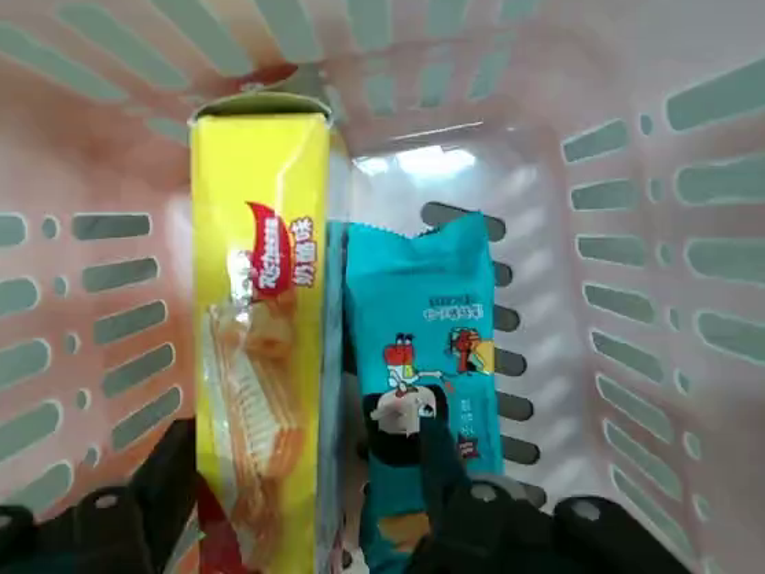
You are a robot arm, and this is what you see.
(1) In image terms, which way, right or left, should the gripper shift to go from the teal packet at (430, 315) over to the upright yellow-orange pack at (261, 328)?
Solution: Left
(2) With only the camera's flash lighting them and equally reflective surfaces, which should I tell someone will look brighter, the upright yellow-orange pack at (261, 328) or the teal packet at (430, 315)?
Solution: The upright yellow-orange pack
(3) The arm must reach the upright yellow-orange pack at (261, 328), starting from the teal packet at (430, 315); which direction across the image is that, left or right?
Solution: Left
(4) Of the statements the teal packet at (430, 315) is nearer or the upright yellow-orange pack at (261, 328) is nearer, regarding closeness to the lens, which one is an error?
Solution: The teal packet is nearer
